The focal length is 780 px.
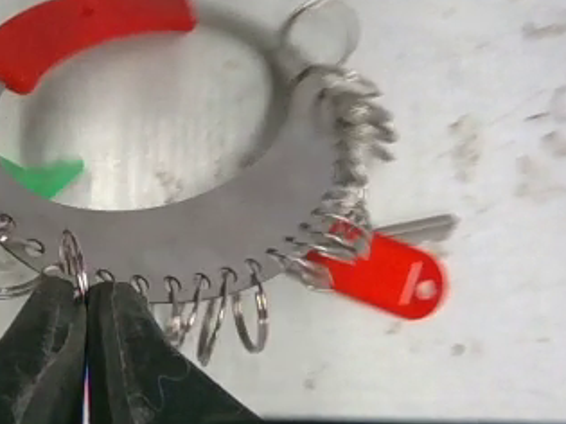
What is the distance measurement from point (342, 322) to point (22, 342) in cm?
16.2

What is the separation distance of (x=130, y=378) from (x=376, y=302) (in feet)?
0.56

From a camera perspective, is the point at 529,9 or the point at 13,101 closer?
the point at 13,101

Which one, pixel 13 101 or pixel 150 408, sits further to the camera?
pixel 13 101

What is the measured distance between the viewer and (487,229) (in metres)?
0.27

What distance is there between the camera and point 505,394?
0.892 ft

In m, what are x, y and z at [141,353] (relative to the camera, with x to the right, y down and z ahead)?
(-0.019, 0.018, 0.101)

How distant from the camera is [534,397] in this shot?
0.28 m

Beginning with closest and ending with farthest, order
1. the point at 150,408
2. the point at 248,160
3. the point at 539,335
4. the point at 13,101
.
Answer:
the point at 150,408 < the point at 13,101 < the point at 248,160 < the point at 539,335

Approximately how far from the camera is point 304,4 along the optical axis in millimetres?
258

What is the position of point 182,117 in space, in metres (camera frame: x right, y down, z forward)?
(-0.031, -0.029, 0.241)

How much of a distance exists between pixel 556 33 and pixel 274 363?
0.15 meters

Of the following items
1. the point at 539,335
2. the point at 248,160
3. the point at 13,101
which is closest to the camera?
the point at 13,101

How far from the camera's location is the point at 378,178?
0.26 m

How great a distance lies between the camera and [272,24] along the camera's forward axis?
0.25 m

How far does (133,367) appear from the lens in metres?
0.10

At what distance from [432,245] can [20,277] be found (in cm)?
13.1

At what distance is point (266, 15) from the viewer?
253 millimetres

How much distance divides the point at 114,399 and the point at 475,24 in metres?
0.23

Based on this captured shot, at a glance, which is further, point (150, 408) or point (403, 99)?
point (403, 99)

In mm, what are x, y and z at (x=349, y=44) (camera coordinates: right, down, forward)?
(20, -54, 262)

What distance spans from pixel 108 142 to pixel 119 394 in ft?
0.51

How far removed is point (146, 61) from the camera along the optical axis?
9.39 inches
